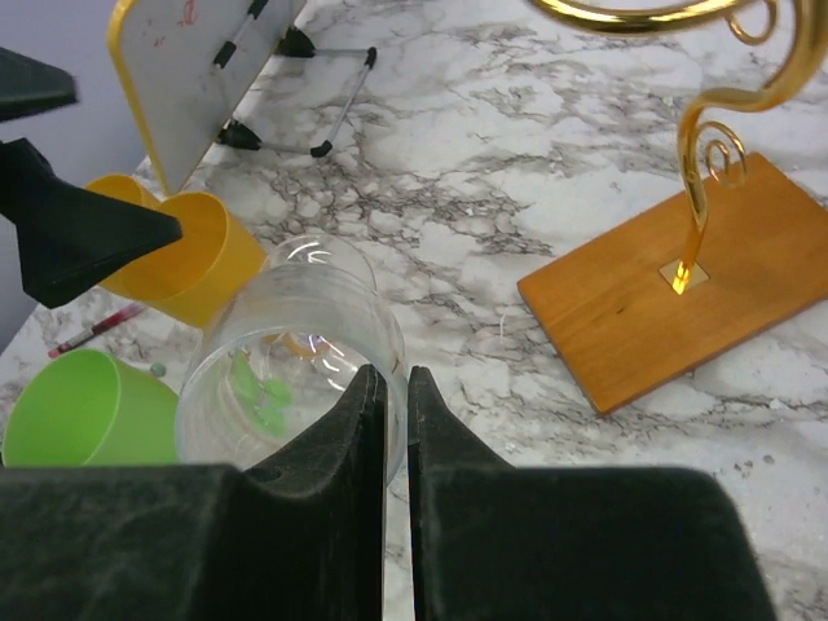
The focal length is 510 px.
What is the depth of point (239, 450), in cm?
15.7
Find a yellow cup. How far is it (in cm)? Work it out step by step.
Location: (197, 290)
Edges: (167, 313), (226, 208)
Apparent span = √((226 - 167)² + (313 - 208)²) = 120 px
True span ≈ 7.7 cm
Distance = focal length × true span / apparent span = 510 × 7.7 / 120 = 32.7 cm
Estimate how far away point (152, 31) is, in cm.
34.9
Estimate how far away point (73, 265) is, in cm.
24.1
